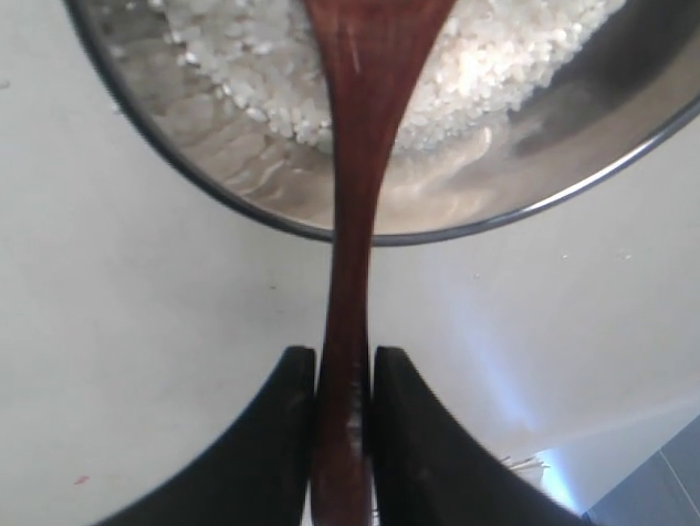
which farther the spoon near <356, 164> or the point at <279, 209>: The point at <279, 209>.
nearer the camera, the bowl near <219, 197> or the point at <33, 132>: The bowl near <219, 197>.
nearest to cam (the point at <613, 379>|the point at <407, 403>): The point at <407, 403>.
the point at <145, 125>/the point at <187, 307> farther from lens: The point at <187, 307>.
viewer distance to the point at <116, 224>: 192 mm.
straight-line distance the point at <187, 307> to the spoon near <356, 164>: 168 mm.
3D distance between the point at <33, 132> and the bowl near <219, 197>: 87 mm.
